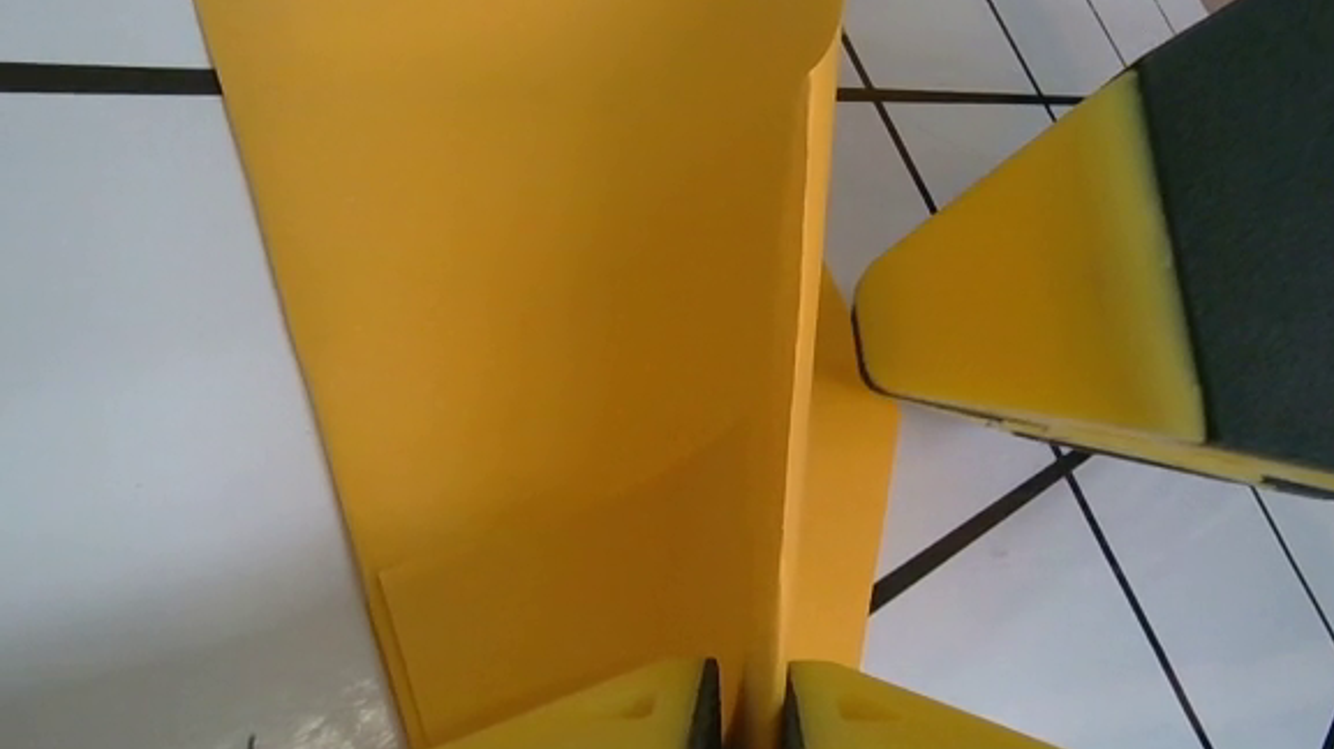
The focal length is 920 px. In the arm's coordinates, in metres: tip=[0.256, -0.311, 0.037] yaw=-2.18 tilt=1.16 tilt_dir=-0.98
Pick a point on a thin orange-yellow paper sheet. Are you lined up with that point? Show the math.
Thin orange-yellow paper sheet: at (537, 132)
Spot straight below the gripper: (599, 741)
Gap right in the image ≈ -0.022 m
Gap up in the image ≈ 0.088 m
Image right, in the arm's axes = (cos(yaw), sin(yaw)) = (cos(-2.18), sin(-2.18)) = (-0.572, -0.820)
Image up, in the arm's axes = (-sin(yaw), cos(yaw)) = (0.820, -0.572)
Move = gap right × image right + gap up × image up = -0.022 × (-0.572, -0.820) + 0.088 × (0.820, -0.572) = (0.085, -0.032) m
Target = tip + move = (0.256, -0.311) + (0.085, -0.032) = (0.341, -0.343) m
Distance to move = √(0.085² + (-0.032)²) = 0.091 m
Lined up (within 0.02 m)? 0.091 ≥ 0.02, so no
